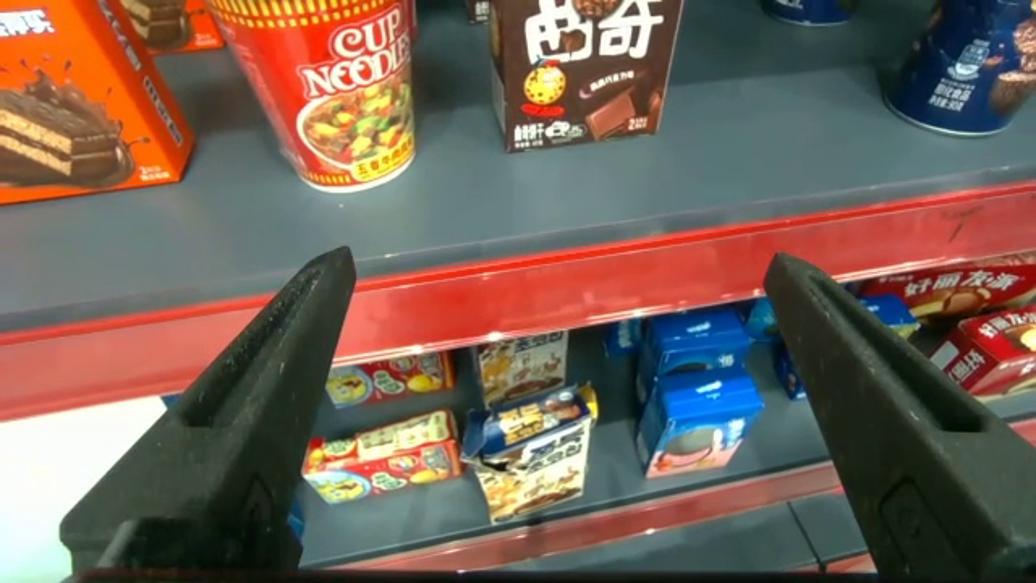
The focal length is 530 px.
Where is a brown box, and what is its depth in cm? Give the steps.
Pixel: (580, 49)
Endpoints: (496, 76), (667, 76)
Apparent size = 667 - 496 = 171 px
True size ≈ 9.2 cm
Distance = focal length · true size / apparent size = 530 · 9.2 / 171 = 28.5 cm
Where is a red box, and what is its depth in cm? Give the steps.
Pixel: (988, 350)
Endpoints: (979, 316), (995, 394)
Apparent size = √((995 - 979)² + (394 - 316)²) = 80 px
True size ≈ 9.4 cm
Distance = focal length · true size / apparent size = 530 · 9.4 / 80 = 62.3 cm
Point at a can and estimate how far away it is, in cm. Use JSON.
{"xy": [321, 49], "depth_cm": 20.5}
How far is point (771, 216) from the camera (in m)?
0.27
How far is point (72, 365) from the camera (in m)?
0.21
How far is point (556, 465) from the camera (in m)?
0.51
